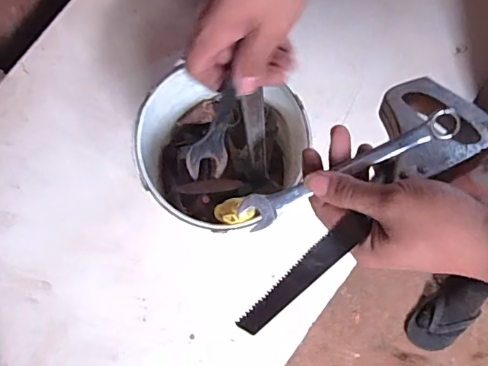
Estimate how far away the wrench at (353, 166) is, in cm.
36.3
